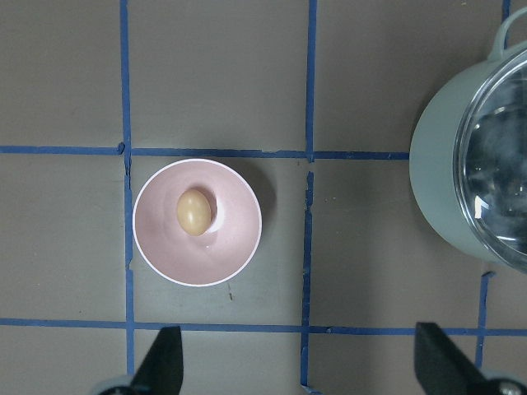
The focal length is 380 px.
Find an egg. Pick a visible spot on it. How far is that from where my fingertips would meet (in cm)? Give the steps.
Where the fingertips would meet: pixel (295, 335), depth ≈ 16.0 cm
Egg: pixel (194, 218), depth ≈ 47.0 cm
Ahead = object depth − fingertip depth = 47.0 − 16.0 = 31.0 cm
Right of the fingertips ≈ -10.1 cm
Down from the fingertips ≈ -3.2 cm
Distance = √(ahead² + right² + down²) = √(31.0² + (-10.1)² + (-3.2)²) = 32.8 cm
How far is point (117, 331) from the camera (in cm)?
52.7
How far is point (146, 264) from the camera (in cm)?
51.7
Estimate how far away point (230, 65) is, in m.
0.489
